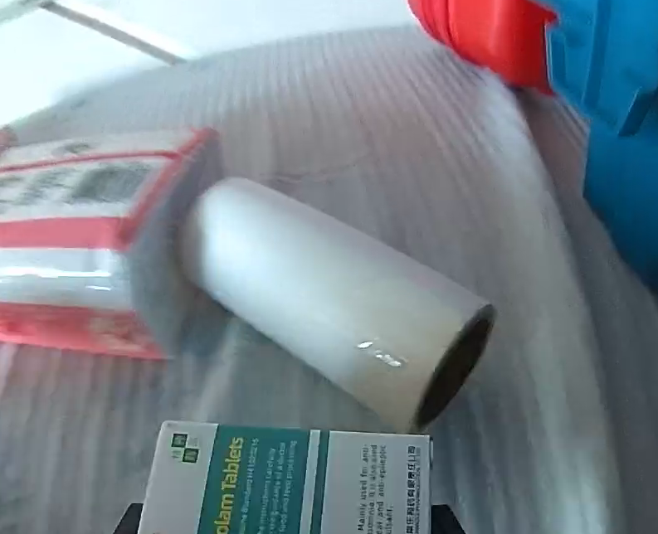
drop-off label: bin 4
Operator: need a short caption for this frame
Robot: Assorted items on crinkled plastic wrapping
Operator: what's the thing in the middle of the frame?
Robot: It's a roll of white or clear film wound on a hollow core.
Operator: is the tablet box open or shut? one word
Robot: Shut
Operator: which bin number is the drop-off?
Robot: bin 4
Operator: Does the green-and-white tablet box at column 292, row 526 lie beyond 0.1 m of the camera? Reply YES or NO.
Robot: NO
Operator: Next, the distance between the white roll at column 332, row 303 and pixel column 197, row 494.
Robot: about 0.064 m
